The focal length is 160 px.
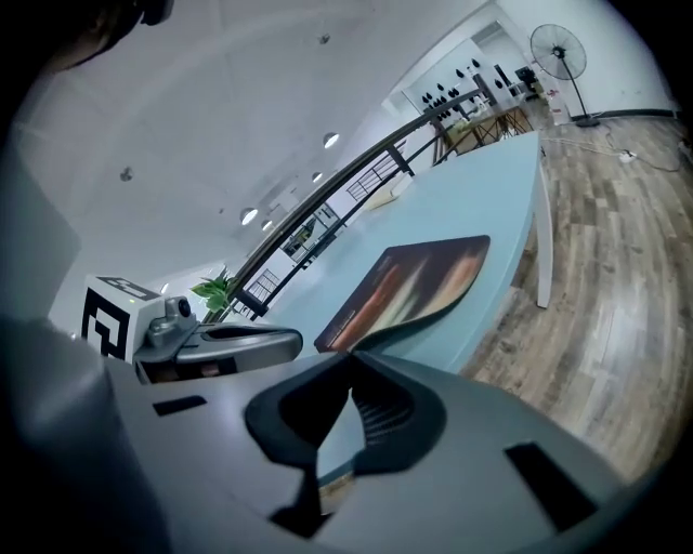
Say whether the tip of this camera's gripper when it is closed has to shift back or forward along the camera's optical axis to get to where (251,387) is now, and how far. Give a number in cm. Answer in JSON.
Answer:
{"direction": "back", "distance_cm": 5.5}

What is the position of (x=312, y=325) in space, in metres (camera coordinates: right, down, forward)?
(-0.083, 0.111, 0.317)

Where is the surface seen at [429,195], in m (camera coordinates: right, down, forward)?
(0.198, -0.197, 0.379)

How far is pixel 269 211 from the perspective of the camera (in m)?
5.59

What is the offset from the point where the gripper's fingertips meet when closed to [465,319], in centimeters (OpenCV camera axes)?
(10.5, -1.0, 1.6)

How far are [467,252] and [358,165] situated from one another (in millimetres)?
995

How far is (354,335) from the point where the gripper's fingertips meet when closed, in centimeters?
10.7

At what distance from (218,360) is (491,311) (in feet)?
0.71

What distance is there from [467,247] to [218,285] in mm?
669

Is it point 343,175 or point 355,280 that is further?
point 343,175

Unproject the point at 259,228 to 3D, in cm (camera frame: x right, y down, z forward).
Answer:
(-372.5, -166.8, 583.1)

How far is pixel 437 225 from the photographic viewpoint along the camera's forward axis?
256 millimetres

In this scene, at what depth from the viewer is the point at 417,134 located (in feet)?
8.48

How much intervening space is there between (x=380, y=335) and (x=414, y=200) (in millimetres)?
402

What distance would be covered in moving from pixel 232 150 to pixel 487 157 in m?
4.30

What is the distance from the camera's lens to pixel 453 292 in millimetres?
150

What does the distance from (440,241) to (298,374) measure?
0.24 m

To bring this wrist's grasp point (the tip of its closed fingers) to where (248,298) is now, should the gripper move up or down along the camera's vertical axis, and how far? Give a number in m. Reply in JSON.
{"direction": "down", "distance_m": 0.106}

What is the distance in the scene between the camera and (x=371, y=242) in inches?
16.46

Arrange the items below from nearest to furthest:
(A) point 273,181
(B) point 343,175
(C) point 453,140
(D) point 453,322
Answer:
1. (D) point 453,322
2. (B) point 343,175
3. (C) point 453,140
4. (A) point 273,181

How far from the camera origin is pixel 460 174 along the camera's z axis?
336 mm

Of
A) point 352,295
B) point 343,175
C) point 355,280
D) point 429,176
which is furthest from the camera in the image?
point 343,175

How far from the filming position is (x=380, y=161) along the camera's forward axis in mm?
4818

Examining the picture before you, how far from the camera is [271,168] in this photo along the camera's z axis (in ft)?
13.76

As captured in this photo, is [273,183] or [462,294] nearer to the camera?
[462,294]

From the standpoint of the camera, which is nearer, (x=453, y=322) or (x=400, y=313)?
(x=453, y=322)

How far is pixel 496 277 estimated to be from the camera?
0.12 meters
